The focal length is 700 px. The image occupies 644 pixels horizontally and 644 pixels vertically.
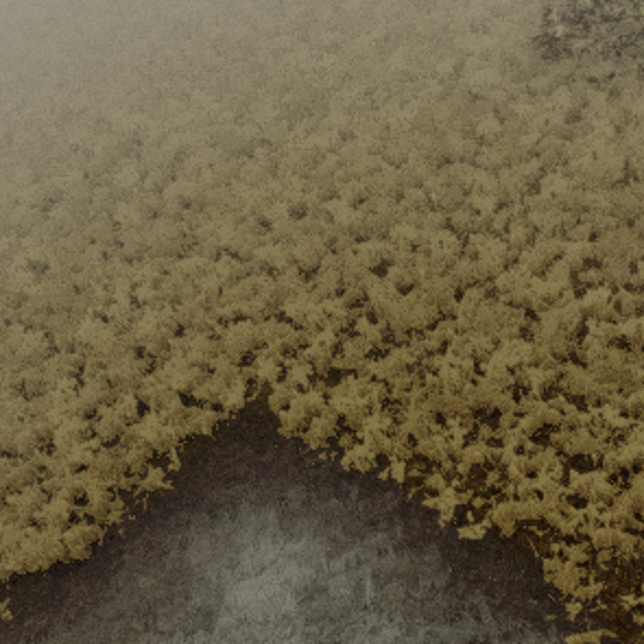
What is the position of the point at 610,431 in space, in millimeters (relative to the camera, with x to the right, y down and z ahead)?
(3757, 1400, 9032)

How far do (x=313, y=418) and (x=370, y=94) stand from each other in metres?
10.1

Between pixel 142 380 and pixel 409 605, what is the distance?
19.6 feet

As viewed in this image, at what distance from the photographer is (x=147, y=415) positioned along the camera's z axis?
36.3ft

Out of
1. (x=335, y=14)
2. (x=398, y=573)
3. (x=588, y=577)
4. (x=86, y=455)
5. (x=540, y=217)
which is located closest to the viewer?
(x=588, y=577)

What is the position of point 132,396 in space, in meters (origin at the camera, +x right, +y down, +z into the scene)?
(-3.13, 1.20, 11.81)

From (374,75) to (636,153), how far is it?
7.35 metres

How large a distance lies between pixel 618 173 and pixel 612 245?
5.19ft

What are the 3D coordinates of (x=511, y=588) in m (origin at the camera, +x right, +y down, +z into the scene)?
(2.25, 3.11, 8.32)

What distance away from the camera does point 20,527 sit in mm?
10799

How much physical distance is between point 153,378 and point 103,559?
10.0 ft

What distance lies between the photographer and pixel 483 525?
8528 millimetres

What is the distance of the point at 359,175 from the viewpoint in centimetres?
1478

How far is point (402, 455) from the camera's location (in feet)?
32.3

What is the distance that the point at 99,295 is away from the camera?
46.5 ft

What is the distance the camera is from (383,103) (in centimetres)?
1675

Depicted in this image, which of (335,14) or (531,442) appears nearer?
(531,442)

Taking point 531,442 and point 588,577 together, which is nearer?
point 588,577

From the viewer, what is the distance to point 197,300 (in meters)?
13.3

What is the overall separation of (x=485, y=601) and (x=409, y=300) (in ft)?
15.8

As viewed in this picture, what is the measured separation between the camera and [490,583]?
844 centimetres

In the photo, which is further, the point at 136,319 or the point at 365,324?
the point at 136,319

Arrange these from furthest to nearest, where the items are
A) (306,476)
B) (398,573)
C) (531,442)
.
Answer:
(306,476)
(531,442)
(398,573)
